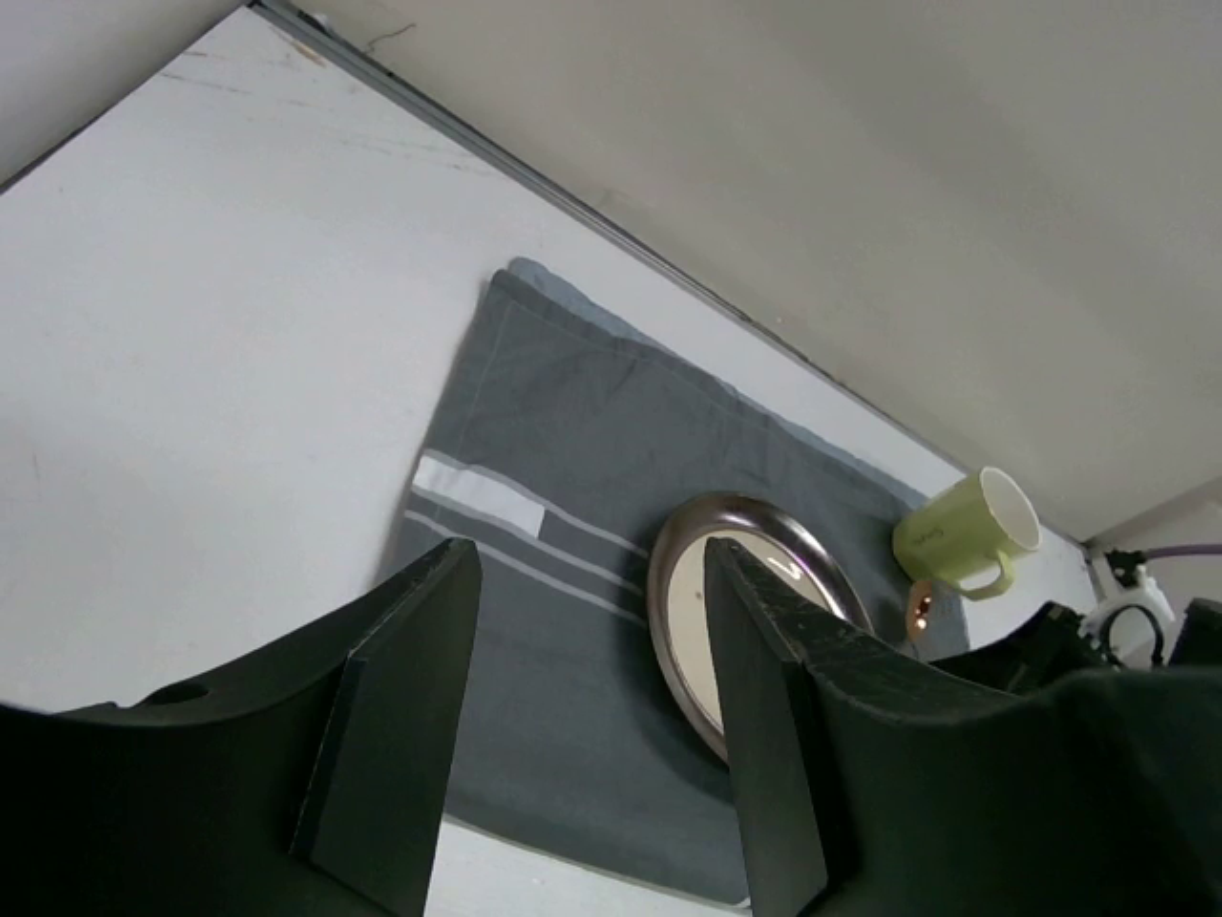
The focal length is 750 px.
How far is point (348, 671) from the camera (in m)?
0.081
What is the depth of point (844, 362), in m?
0.835
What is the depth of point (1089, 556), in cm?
98.7
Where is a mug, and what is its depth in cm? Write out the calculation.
Position in the image: (982, 524)
Endpoints: (918, 580), (1029, 503)
Span in pixels = √((1029 - 918)² + (580 - 503)²) = 135 px
Actual span ≈ 12.1 cm
Distance = focal length · actual span / span in pixels = 750 · 12.1 / 135 = 67.2 cm
